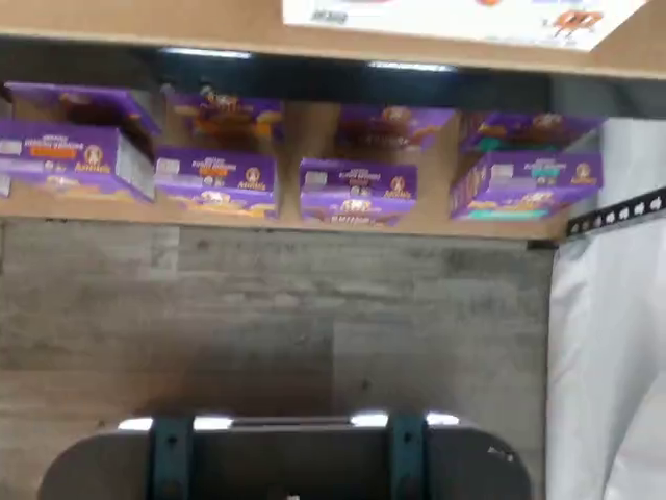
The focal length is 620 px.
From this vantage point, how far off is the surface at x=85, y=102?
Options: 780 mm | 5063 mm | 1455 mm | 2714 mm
780 mm

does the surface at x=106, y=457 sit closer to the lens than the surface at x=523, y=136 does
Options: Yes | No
Yes

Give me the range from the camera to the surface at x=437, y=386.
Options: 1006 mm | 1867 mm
1006 mm

